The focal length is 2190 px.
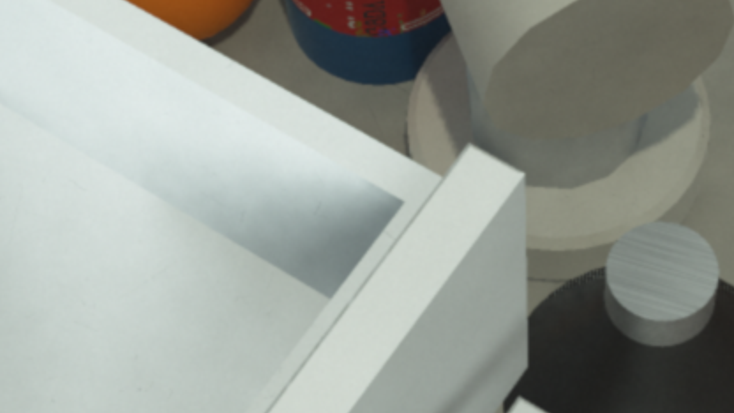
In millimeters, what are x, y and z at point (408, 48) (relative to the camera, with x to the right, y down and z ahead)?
(18, -70, 971)

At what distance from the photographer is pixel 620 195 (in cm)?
91.8

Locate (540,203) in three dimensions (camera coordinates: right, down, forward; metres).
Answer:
(0.073, -0.001, 0.919)

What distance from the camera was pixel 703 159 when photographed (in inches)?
36.54

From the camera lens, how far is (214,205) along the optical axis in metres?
0.471

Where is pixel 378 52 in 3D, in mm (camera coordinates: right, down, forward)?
(5, -68, 970)

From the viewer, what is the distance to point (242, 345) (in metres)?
0.470

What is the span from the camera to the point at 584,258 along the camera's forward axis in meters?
0.919

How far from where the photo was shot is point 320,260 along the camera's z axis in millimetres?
459

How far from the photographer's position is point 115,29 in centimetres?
43.1

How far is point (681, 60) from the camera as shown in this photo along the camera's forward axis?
828mm

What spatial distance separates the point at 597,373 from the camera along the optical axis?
61.8 cm
